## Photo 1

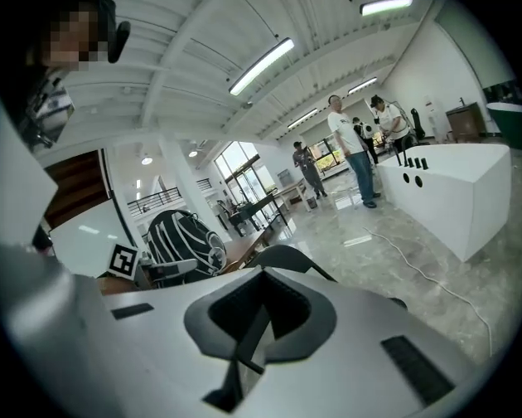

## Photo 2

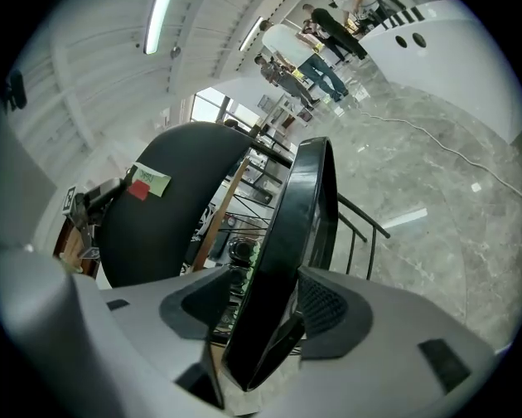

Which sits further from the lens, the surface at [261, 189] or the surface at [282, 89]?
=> surface at [282, 89]
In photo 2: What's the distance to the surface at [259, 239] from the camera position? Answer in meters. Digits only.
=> 1.68
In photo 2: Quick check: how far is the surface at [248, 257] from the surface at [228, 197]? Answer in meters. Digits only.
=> 1.05
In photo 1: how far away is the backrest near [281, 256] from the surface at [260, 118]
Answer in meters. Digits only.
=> 4.05
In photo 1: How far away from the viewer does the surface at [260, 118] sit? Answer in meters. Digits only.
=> 3.29
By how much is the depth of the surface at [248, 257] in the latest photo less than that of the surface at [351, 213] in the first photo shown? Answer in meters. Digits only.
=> 0.41
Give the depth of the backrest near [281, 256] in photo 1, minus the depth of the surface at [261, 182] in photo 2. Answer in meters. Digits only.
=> -1.55
